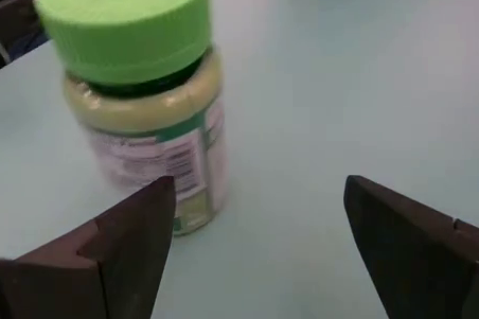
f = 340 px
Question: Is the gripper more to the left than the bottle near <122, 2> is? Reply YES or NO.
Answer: NO.

